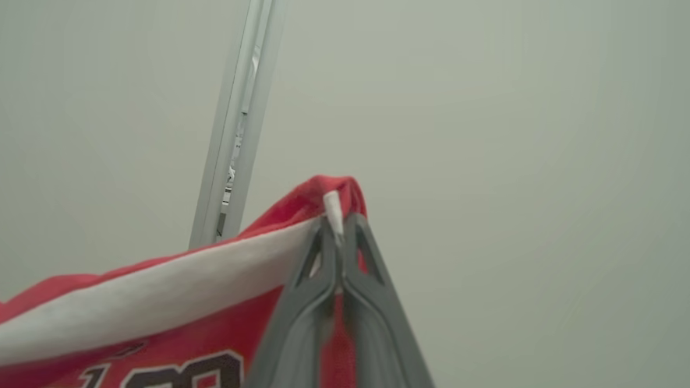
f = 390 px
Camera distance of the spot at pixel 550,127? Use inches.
22.4 in
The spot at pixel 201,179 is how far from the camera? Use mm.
589 mm
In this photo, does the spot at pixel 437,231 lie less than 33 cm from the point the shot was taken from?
No
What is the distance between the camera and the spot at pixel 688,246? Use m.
0.530 m
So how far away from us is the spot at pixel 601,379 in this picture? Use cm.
52.0 cm
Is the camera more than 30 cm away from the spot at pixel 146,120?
Yes
